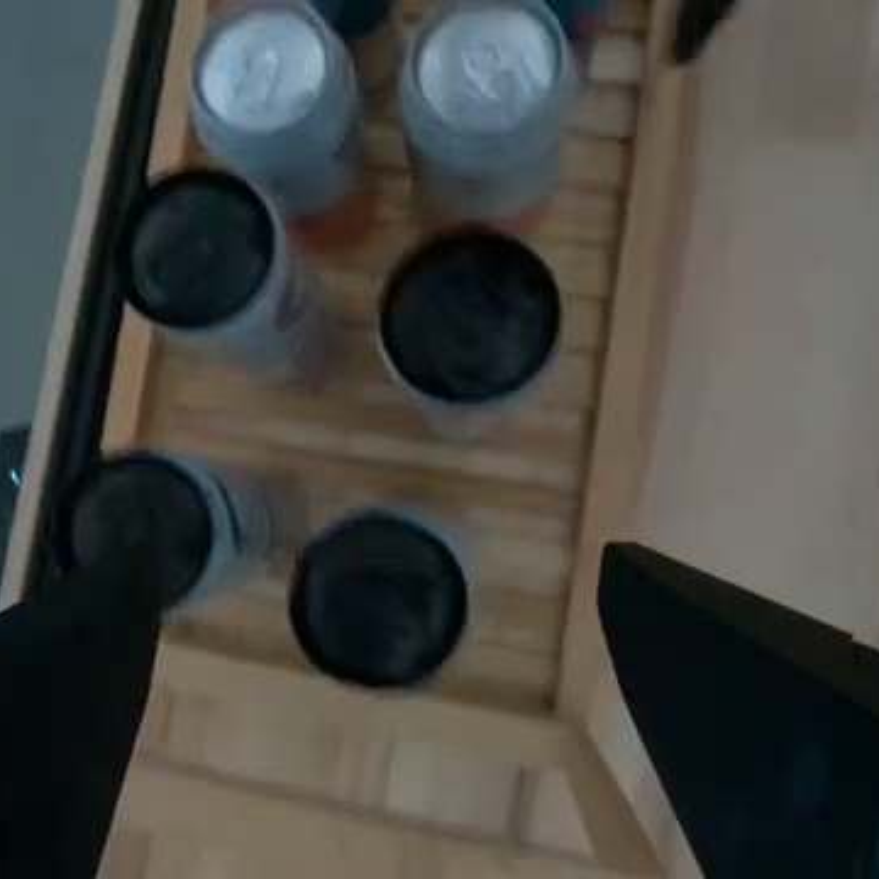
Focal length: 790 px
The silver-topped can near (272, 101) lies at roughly 0.288 meters from the camera.
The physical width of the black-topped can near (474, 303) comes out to 0.056 meters.
